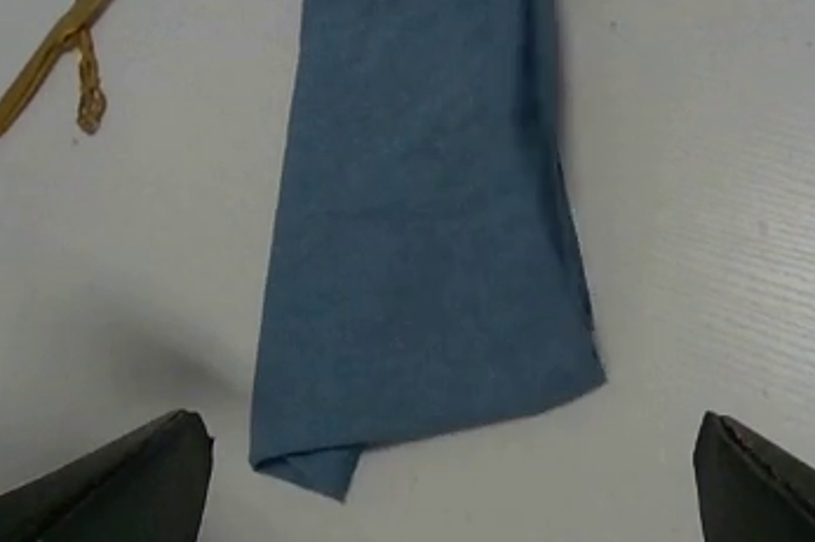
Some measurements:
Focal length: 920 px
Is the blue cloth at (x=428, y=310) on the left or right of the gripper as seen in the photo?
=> The answer is left.
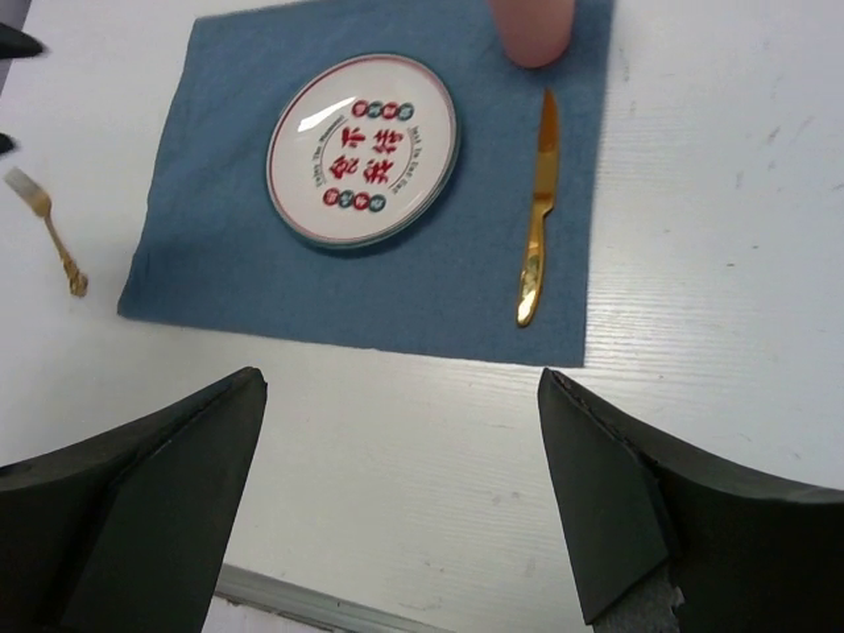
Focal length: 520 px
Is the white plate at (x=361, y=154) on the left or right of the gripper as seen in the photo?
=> The answer is left.
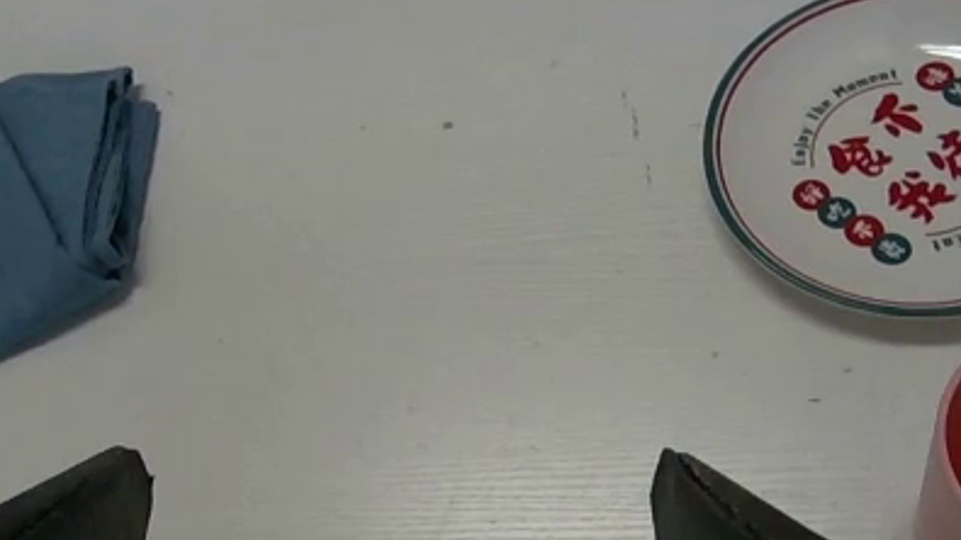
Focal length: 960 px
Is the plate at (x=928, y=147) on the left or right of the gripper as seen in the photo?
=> The answer is right.
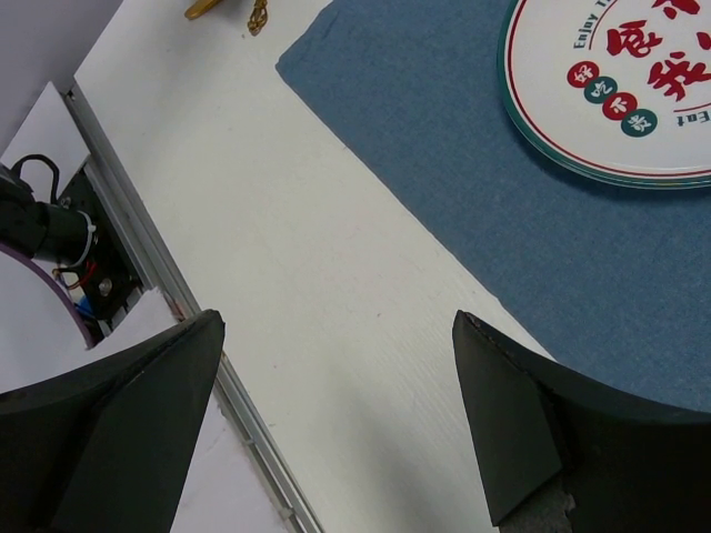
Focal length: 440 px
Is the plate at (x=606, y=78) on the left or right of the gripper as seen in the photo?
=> The answer is right.
